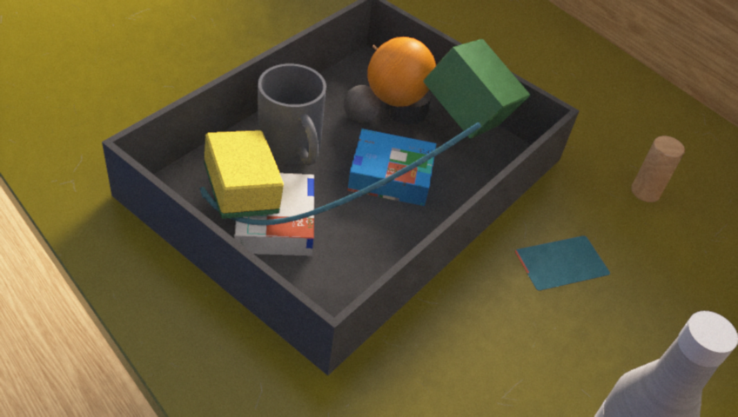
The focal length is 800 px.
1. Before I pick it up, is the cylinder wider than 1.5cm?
yes
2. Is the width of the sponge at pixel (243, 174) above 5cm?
yes
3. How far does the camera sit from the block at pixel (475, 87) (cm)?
83.4cm
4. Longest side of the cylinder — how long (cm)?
7.6cm
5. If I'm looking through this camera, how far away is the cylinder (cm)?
86.2cm
